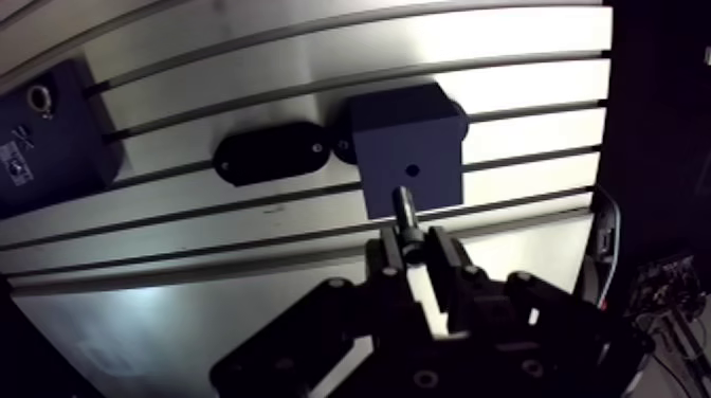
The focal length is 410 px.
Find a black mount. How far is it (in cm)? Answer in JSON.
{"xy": [271, 154], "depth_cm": 33.5}
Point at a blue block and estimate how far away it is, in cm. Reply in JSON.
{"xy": [407, 138], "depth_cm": 26.9}
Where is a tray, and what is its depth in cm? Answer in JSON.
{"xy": [54, 127], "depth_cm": 32.0}
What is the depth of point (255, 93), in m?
0.33
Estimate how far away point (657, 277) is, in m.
1.76
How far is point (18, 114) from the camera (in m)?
0.31
